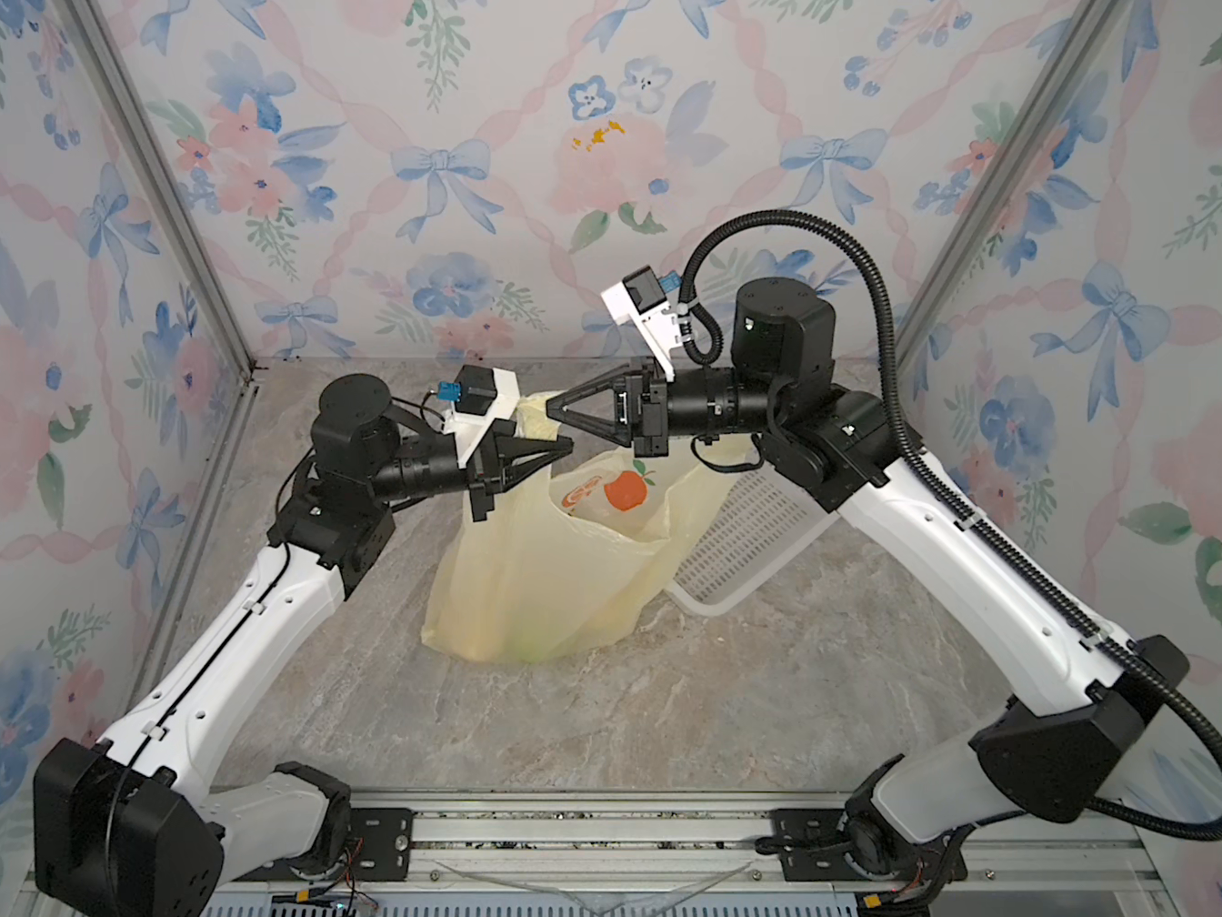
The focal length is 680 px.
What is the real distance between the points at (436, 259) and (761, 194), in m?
0.514
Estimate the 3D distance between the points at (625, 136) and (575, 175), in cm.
8.7
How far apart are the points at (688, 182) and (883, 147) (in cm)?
27.1
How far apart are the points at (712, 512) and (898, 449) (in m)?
0.310
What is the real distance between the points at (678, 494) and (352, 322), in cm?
71.9
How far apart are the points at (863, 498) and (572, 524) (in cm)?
28.5
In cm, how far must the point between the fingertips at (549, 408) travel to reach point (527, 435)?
3.5
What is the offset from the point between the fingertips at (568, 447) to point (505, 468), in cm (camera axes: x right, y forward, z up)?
-5.8, -1.3, -2.0
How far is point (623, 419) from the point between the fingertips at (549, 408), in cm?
6.8
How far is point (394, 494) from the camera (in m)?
0.602
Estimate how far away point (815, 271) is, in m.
1.132
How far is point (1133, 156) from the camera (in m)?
0.792
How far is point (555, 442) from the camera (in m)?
0.624
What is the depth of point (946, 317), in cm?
113.2
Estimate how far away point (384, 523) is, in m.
0.569
